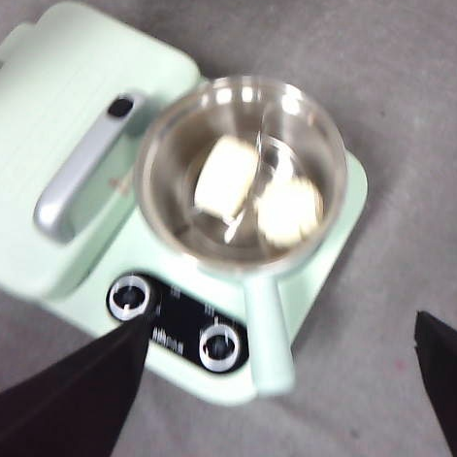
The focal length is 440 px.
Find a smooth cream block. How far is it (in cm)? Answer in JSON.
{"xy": [227, 179], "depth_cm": 33.1}
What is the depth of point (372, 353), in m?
0.424
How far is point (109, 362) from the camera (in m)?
0.098
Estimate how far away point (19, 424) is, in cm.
7.2
